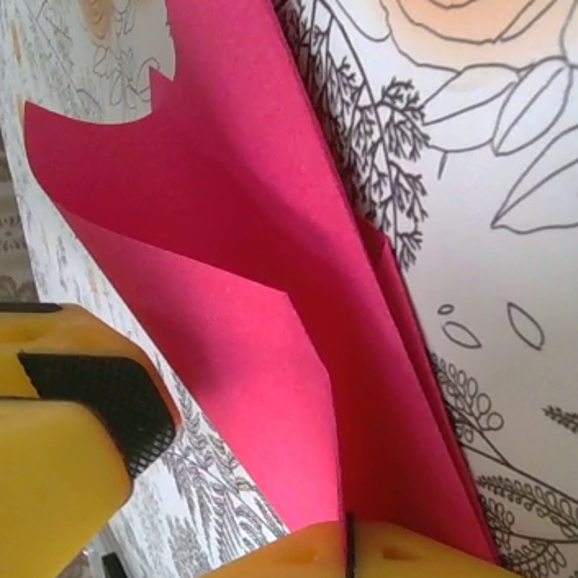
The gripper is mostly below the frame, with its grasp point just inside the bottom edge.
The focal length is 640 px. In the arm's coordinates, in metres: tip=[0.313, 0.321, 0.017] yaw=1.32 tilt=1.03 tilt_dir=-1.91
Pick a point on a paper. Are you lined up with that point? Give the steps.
Paper: pixel (226, 241)
Spot straight below the gripper: (393, 531)
Gap right in the picture ~ -0.033 m
Gap up in the picture ~ 0.040 m
Picture right, in the arm's axes = (cos(yaw), sin(yaw)) = (cos(1.32), sin(1.32)) = (0.248, 0.969)
Picture up, in the arm's axes = (-sin(yaw), cos(yaw)) = (-0.969, 0.248)
Move = gap right * picture right + gap up * picture up = -0.033 * (0.248, 0.969) + 0.040 * (-0.969, 0.248) = (-0.047, -0.022) m
Target = tip + move = (0.313, 0.321) + (-0.047, -0.022) = (0.266, 0.299) m
Distance to move = sqrt((-0.047)**2 + (-0.022)**2) = 0.052 m
Lined up (within 0.02 m)? 0.052 >= 0.02, so no
